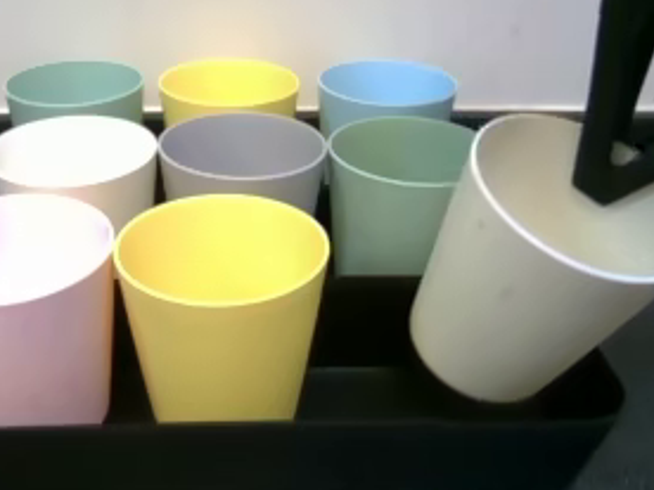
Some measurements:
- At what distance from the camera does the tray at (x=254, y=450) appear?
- Roughly 263mm from the viewpoint.
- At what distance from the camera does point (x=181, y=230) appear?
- Roughly 291mm from the viewpoint.
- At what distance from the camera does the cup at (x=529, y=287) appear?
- Roughly 235mm from the viewpoint.
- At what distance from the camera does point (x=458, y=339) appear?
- Roughly 265mm from the viewpoint.
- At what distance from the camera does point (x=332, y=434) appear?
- Roughly 262mm from the viewpoint.
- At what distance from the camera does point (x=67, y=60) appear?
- Roughly 425mm from the viewpoint.
